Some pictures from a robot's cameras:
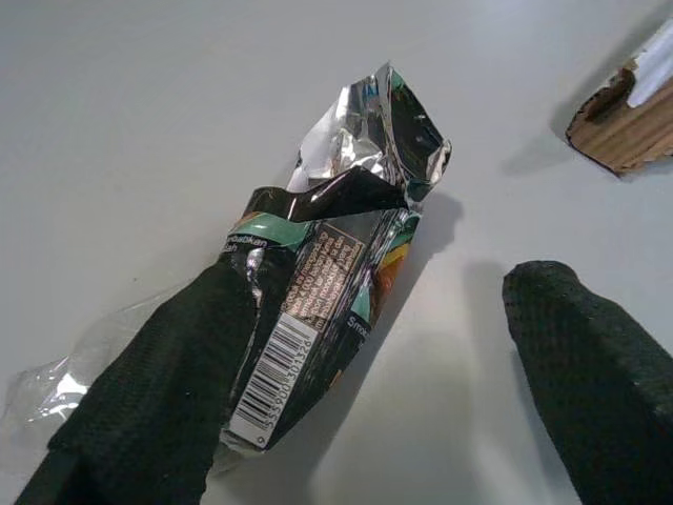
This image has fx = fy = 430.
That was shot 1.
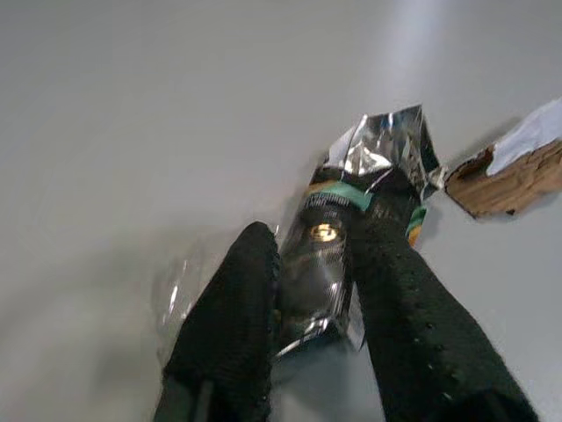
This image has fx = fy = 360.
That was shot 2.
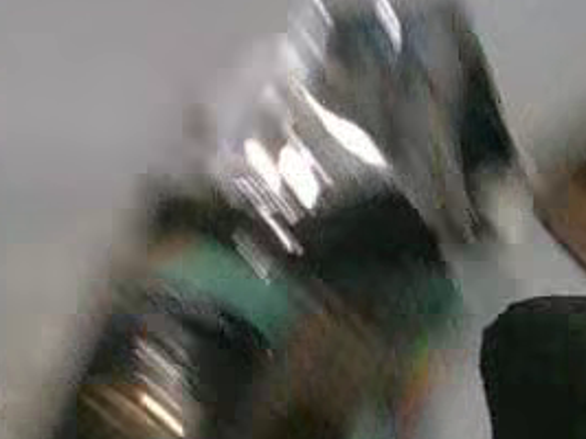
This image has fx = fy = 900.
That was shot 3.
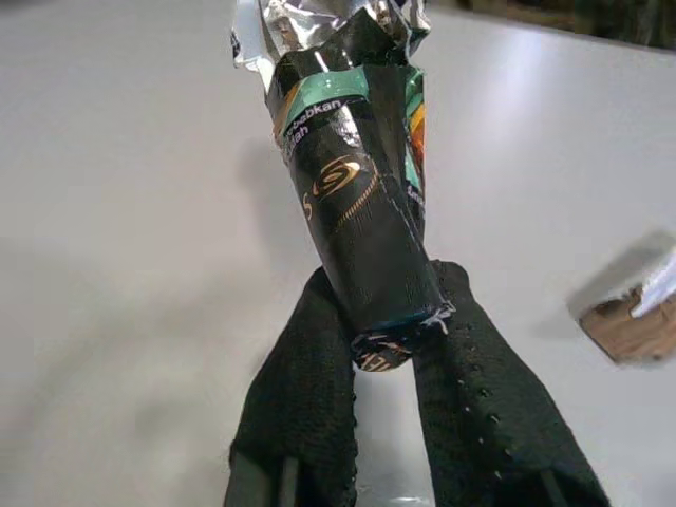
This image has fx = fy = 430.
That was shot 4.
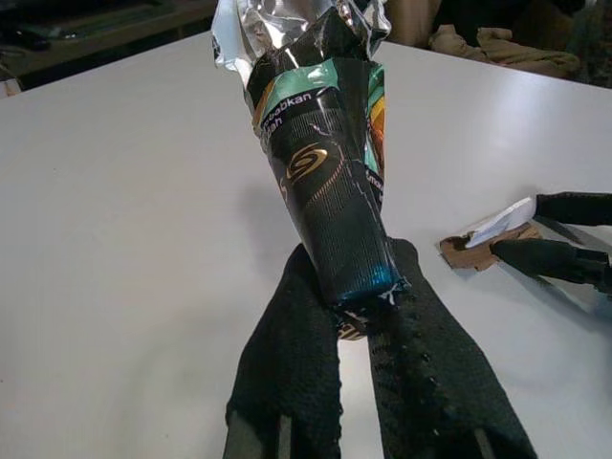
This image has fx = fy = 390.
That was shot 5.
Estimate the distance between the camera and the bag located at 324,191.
Approx. 8.3 centimeters.
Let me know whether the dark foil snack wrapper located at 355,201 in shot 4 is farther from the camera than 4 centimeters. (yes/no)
Yes.
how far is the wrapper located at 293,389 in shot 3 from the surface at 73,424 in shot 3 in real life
Approx. 3.2 centimeters.
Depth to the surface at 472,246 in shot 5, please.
Approx. 31.0 centimeters.
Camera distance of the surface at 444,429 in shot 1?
Approx. 10.7 centimeters.
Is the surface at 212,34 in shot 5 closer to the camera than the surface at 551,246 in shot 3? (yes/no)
Yes.
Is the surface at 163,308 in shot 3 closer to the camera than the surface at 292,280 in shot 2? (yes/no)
No.
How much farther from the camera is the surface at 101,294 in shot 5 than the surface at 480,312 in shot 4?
18.8 centimeters.
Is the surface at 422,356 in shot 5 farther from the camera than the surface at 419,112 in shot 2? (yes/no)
No.
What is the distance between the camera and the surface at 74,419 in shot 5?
Approx. 20.2 centimeters.
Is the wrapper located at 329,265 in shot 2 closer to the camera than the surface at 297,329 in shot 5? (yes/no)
No.
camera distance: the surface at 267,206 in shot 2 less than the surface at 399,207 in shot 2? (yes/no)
No.
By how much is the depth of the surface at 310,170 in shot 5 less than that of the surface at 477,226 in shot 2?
7.8 centimeters.
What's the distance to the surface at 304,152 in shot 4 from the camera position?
Approx. 9.1 centimeters.
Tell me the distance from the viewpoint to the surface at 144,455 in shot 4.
Approx. 14.8 centimeters.
